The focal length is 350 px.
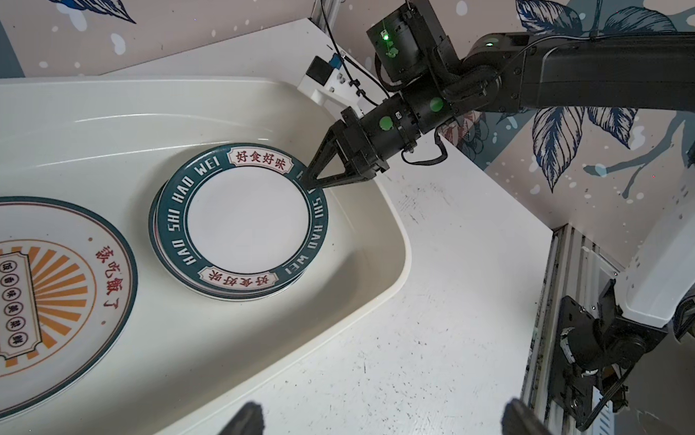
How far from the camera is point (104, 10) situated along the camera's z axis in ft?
1.551

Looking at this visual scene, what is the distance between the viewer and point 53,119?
378 millimetres

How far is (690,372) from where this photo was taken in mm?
619

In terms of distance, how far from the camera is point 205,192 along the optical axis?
43.3cm

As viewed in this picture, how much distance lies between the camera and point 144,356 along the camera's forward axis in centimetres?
34.1

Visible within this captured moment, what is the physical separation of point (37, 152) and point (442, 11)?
0.657 m

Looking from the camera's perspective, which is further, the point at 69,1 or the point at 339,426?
the point at 69,1

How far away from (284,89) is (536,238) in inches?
21.50

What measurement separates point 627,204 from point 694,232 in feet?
1.304

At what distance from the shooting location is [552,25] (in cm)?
57.5

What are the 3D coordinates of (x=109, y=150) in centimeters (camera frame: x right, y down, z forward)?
(-26.8, -7.1, 42.5)

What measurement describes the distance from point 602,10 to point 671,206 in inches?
13.92

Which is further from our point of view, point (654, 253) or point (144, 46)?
point (144, 46)

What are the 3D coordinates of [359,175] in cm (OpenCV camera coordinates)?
(1.6, -4.5, 39.2)

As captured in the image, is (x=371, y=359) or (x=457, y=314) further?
(x=457, y=314)

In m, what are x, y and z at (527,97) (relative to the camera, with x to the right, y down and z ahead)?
(0.175, -0.109, 0.320)

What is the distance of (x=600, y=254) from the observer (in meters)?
0.729

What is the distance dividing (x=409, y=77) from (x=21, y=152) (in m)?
0.397

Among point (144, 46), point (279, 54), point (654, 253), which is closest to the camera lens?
point (654, 253)

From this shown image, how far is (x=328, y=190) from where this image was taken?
1.667 ft

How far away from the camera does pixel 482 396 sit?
0.443 meters

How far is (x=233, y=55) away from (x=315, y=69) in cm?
27.4

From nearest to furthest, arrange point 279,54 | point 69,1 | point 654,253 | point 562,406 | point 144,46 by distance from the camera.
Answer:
1. point 654,253
2. point 69,1
3. point 562,406
4. point 144,46
5. point 279,54
